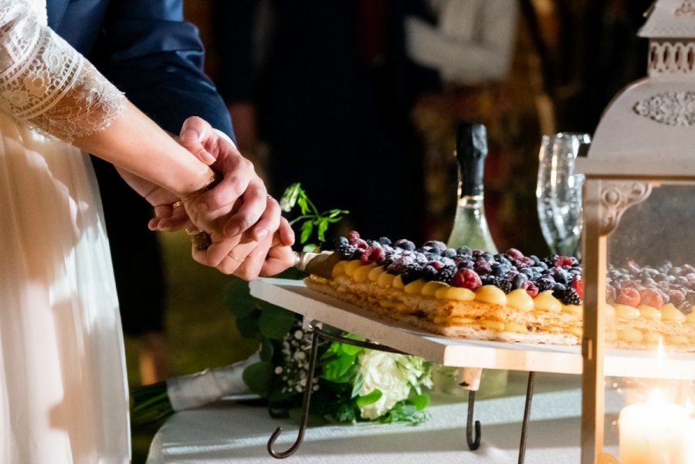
### please estimate depth for the champagne flute seen at (561, 191)
Report lengths in m.
It's 1.52 meters away.

### What's the depth to the bouquet of flowers (m)?
About 1.38 meters.

### Depth ordering question: the spot at pixel (669, 363) in front of the small green leafy sprig seen at (309, 215) relative to the camera?
Yes

### So how far away from us is the champagne bottle seen at (474, 230) in this picture (m)?
Roughly 1.54 meters from the viewpoint.

### What distance separates the spot at pixel (649, 151) from the camera (m)?
0.92 meters, roughly.

### How far does the camera sit from the spot at pixel (34, 307) (m)?
1.12 meters.

